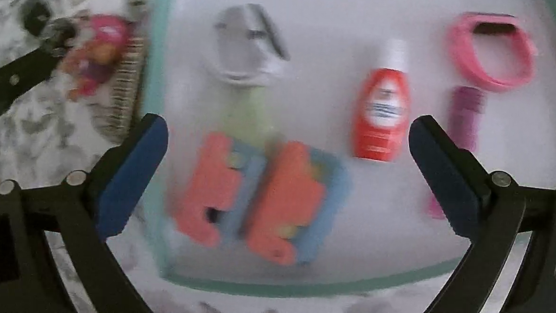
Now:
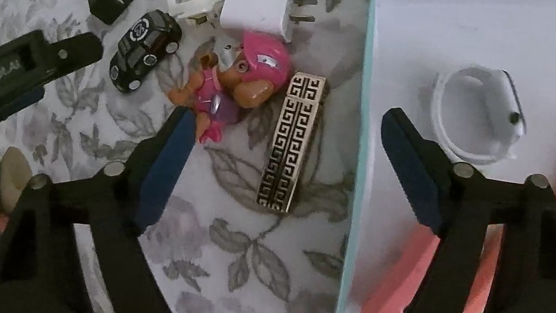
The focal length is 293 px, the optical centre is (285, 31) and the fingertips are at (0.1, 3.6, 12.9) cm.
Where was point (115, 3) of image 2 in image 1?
[38, 20]
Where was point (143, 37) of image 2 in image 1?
[51, 36]
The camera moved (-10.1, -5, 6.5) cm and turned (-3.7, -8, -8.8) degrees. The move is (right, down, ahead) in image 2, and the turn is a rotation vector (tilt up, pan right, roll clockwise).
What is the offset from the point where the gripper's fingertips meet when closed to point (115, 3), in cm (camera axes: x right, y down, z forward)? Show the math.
Match in image 1: (38, 20)
Lens distortion: too large to triangulate
Depth by eye ≈ 23.8 cm
Right of the camera ≈ -15.8 cm
Down from the camera ≈ -2.6 cm
From the fingertips = (right, down, depth) - fingertips = (-15.8, -2.6, 23.8) - (0.1, 3.6, 12.9) = (-15.9, -6.2, 10.9) cm
Between the fingers? no
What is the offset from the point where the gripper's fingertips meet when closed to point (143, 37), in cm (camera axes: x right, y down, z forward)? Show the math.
Match in image 1: (51, 36)
Lens distortion: too large to triangulate
Depth by eye ≈ 19.2 cm
Right of the camera ≈ -10.2 cm
Down from the camera ≈ 0.5 cm
From the fingertips = (right, down, depth) - fingertips = (-10.2, 0.5, 19.2) - (0.1, 3.6, 12.9) = (-10.3, -3.1, 6.3) cm
Between the fingers? no
